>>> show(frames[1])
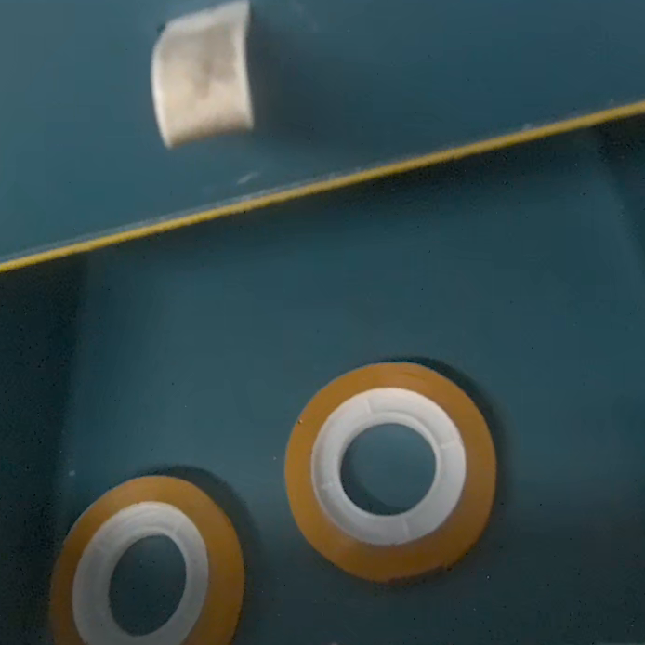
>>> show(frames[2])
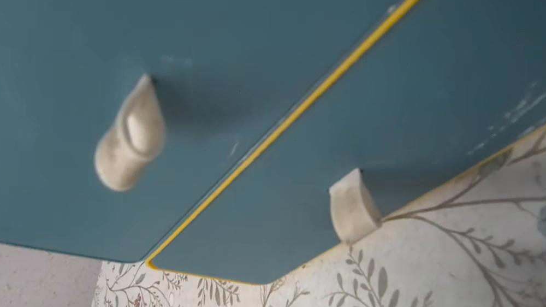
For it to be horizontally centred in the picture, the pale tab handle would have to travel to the right.
